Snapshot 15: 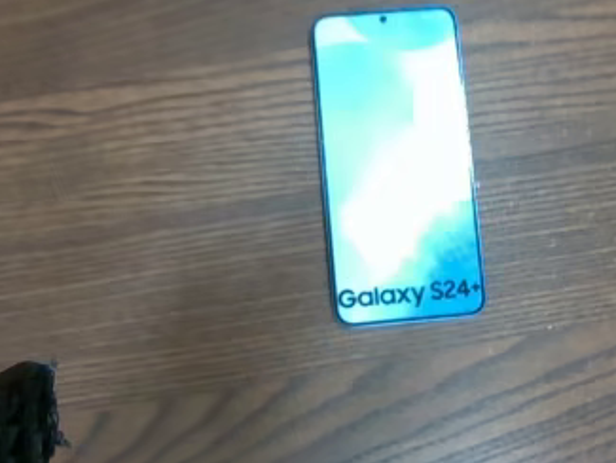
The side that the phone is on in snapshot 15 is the right.
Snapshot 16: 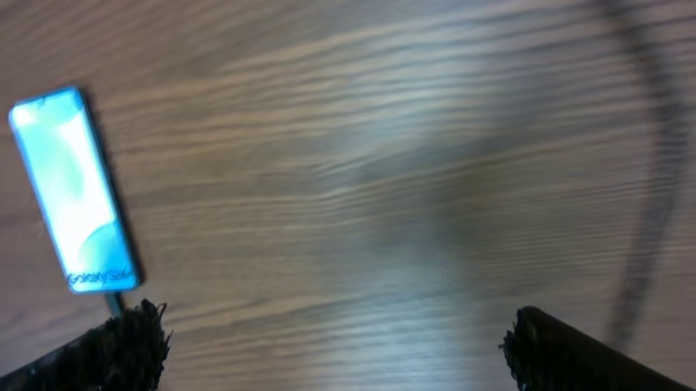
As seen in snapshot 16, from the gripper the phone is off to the left.
